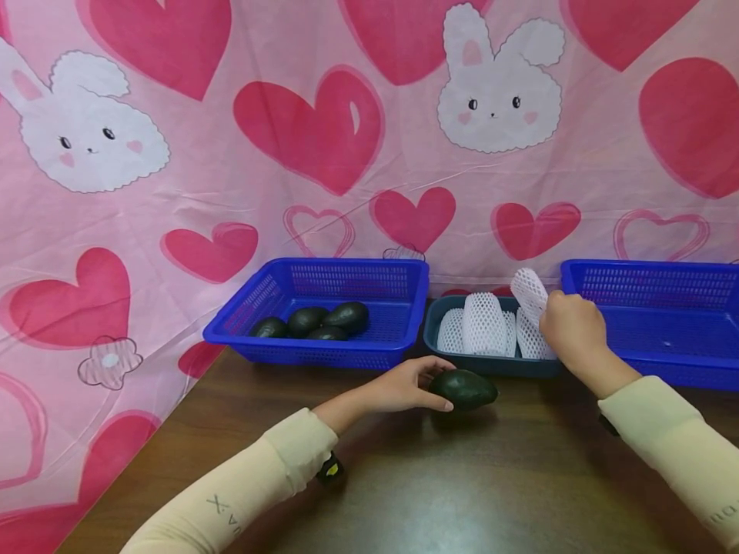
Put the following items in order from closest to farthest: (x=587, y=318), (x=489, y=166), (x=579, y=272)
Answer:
(x=587, y=318) → (x=489, y=166) → (x=579, y=272)

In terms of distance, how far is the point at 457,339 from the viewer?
58.7 cm

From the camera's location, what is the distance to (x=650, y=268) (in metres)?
0.587

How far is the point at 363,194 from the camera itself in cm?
65.2

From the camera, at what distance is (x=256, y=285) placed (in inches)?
28.43

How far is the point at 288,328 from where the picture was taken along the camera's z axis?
66.6cm

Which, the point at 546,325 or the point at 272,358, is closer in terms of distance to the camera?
the point at 546,325

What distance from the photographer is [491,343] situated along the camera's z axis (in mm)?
556

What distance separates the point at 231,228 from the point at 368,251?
0.255 m

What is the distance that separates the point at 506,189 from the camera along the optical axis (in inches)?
22.56

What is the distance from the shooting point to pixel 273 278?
77.7 centimetres

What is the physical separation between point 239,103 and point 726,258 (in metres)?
0.855

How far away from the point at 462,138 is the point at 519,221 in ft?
0.623

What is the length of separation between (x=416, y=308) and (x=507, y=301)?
21.3 cm

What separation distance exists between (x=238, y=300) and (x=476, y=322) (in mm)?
426

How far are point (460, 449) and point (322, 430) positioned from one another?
8.04 inches

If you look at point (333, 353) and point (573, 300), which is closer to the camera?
point (573, 300)

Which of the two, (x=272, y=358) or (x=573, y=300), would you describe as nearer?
(x=573, y=300)

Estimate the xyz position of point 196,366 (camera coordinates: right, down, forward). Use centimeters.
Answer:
(-32.3, 18.9, 72.5)

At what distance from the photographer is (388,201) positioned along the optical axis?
0.647 meters

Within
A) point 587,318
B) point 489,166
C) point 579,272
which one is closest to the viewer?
point 587,318

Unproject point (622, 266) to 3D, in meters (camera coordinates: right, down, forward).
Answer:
(0.465, -0.021, 0.604)

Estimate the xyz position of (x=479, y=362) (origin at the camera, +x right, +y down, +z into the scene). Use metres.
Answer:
(0.177, 0.154, 0.559)
